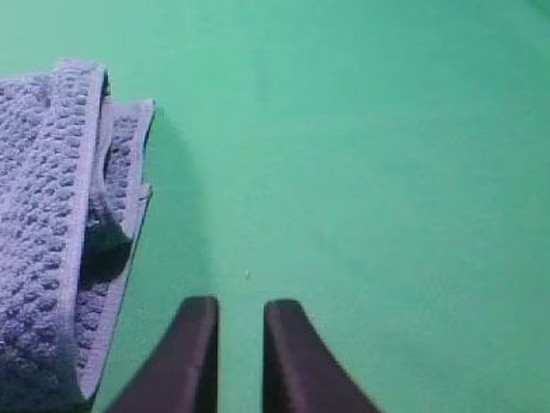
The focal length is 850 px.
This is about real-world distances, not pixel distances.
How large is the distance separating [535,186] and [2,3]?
39.7cm

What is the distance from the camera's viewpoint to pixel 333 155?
16.82 inches

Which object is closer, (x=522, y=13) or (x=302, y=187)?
(x=302, y=187)

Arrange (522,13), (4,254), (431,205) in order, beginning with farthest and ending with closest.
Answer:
1. (522,13)
2. (431,205)
3. (4,254)

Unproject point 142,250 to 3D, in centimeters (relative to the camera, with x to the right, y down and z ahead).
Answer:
(-5.9, 2.0, 37.9)

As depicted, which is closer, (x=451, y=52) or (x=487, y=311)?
(x=487, y=311)

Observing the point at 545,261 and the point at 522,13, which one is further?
the point at 522,13

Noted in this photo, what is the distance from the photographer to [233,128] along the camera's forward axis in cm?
45.4

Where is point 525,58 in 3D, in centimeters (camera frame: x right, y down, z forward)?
(13.8, -8.2, 48.3)

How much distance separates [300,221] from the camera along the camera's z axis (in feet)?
1.274

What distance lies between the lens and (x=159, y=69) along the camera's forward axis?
510 millimetres

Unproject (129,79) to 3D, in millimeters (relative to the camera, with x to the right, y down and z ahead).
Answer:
(-87, -76, 503)

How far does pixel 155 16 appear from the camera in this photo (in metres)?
0.564

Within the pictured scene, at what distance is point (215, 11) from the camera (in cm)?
56.4

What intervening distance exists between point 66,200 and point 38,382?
0.072m

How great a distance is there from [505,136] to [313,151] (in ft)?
0.304

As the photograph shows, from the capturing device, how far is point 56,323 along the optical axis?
26.2 centimetres

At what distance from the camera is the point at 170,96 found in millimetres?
484

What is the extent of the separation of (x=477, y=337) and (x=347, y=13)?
0.287m

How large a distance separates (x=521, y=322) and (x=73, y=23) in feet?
1.217

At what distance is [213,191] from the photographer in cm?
41.0

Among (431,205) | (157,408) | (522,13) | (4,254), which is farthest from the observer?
(522,13)

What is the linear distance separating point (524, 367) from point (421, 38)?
0.259m
